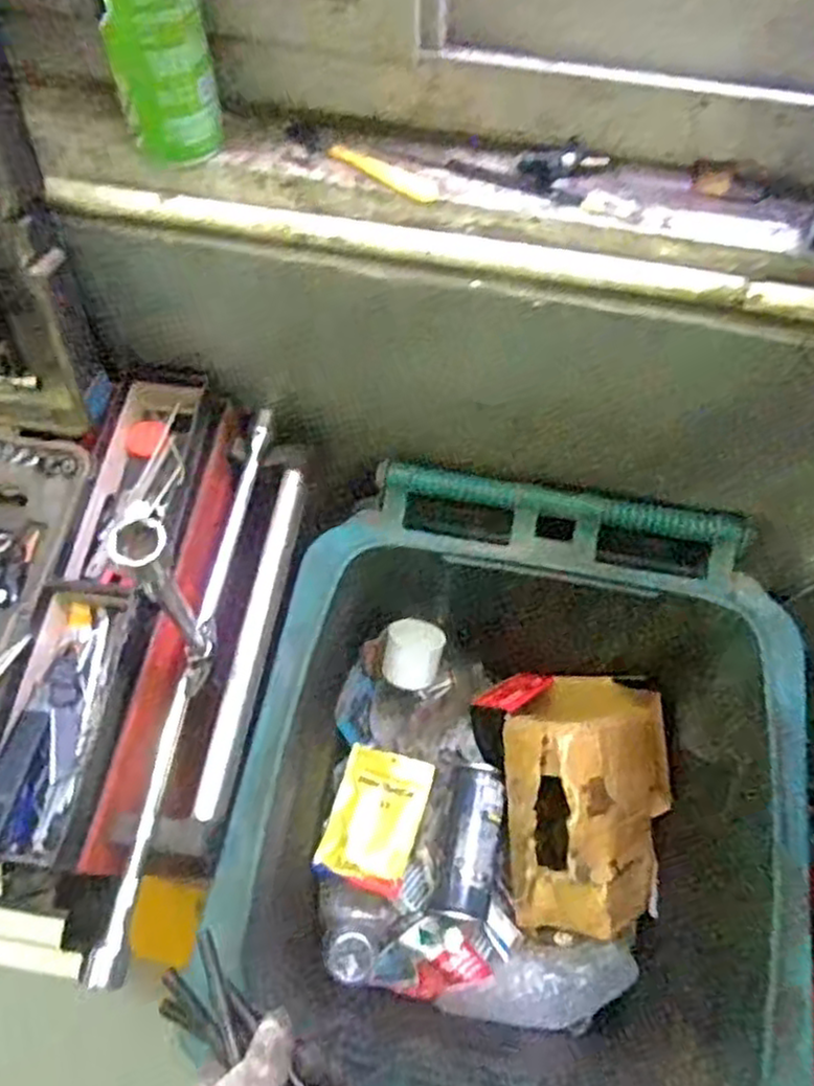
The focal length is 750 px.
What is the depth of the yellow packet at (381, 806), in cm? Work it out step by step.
Edges: (395, 753), (350, 880)
Actual size ≈ 15.2 cm
Size in pixels = √((395 - 350)² + (880 - 753)²) = 135 px
Depth = focal length · actual size / size in pixels = 750 · 15.2 / 135 = 84.4 cm
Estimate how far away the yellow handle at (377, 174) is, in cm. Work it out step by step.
Edges: (328, 148), (440, 198)
Actual size ≈ 8.7 cm
Size in pixels = √((440 - 328)² + (198 - 148)²) = 123 px
Depth = focal length · actual size / size in pixels = 750 · 8.7 / 123 = 53.0 cm
